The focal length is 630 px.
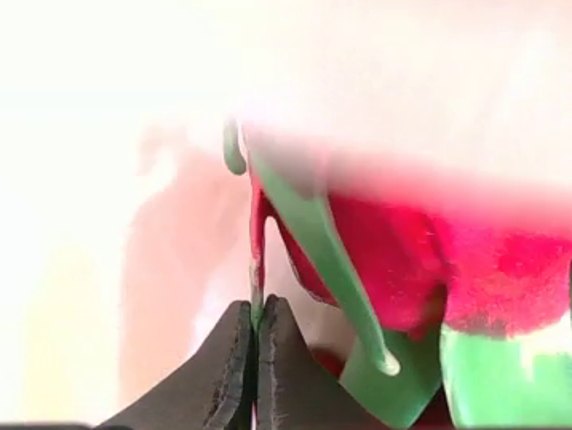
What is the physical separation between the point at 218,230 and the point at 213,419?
11.4cm

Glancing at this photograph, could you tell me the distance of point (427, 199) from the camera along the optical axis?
0.368 ft

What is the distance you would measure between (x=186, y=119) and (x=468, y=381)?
11.6 centimetres

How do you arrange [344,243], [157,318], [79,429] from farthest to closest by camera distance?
[157,318], [344,243], [79,429]

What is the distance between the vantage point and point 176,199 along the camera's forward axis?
0.192m

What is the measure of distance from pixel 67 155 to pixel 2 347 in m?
0.065

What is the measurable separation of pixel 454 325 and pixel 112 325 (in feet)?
0.385

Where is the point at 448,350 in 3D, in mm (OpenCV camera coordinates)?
(30, 25, 115)

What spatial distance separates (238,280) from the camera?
189 millimetres

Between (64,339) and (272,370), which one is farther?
(64,339)

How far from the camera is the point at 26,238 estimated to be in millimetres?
200

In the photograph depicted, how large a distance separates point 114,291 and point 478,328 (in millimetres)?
120

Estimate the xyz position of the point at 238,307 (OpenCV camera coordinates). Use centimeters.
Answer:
(-1.0, 2.0, 13.6)

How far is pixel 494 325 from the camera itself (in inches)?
4.49

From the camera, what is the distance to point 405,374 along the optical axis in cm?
12.6

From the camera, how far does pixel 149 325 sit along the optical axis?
0.194m

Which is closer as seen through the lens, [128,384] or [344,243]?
[344,243]

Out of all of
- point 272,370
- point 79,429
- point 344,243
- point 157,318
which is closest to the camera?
point 79,429

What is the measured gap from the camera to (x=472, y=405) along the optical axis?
0.113m

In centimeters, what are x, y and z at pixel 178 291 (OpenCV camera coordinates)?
(-3.3, 2.3, 19.2)

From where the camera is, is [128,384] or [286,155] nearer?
[286,155]

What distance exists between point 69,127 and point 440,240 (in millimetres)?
131

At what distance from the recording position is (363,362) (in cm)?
13.0
